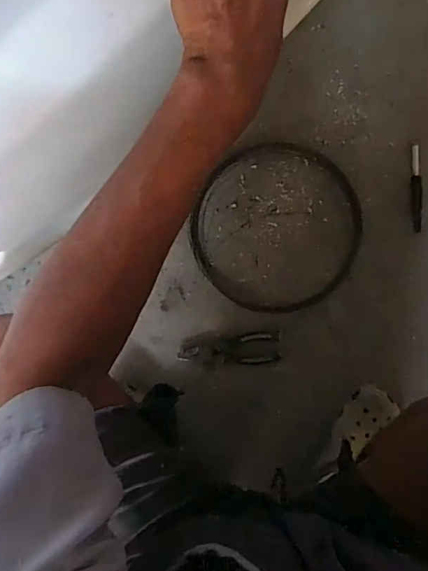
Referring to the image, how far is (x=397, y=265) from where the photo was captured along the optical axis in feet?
2.477

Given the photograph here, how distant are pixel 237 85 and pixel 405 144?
0.583 meters

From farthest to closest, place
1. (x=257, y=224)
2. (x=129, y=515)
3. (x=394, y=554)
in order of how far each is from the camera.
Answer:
(x=257, y=224), (x=129, y=515), (x=394, y=554)

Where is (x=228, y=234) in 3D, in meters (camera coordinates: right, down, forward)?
(0.026, -0.088, 0.781)

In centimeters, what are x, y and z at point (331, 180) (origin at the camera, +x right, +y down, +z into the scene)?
(20.5, -18.3, 77.0)

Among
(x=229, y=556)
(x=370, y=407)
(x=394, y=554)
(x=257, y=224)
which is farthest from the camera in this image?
(x=257, y=224)

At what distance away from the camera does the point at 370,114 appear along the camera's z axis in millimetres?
779

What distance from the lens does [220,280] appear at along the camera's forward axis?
774mm

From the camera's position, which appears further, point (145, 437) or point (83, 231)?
point (145, 437)

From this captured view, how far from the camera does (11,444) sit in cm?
25.3

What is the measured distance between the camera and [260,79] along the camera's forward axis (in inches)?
11.41

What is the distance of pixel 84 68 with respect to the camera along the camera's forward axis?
1.004 feet

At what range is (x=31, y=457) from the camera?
247 mm

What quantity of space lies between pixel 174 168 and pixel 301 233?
20.32 inches

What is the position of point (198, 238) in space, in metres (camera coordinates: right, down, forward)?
(-0.025, -0.081, 0.782)

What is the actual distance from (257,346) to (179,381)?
143 mm

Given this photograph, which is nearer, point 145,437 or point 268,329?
point 145,437

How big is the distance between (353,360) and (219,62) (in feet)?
1.897

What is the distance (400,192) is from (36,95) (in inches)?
24.90

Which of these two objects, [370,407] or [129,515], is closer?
[129,515]

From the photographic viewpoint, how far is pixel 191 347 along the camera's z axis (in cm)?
76.3

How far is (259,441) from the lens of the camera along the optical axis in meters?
0.713

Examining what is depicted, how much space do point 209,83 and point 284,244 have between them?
1.699ft
